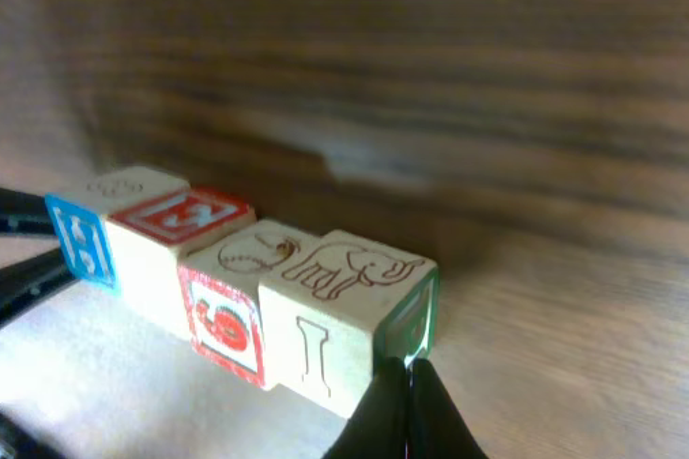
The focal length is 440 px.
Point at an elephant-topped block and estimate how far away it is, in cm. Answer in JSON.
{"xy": [347, 298], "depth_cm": 9.5}
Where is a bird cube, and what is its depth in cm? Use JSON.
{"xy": [82, 204], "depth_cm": 13.0}
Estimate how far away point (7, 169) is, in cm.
22.8
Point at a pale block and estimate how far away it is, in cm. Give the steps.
Position in the image: (181, 221)
Endpoints: (132, 307), (197, 190)
Span in pixels = sqrt((197 - 132)^2 + (307 - 190)^2) = 134 px
Actual span ≈ 4.0 cm
Depth = focal length * actual span / span in pixels = 440 * 4.0 / 134 = 13.1 cm
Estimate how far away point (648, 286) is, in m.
0.088
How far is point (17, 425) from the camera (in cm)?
44.0
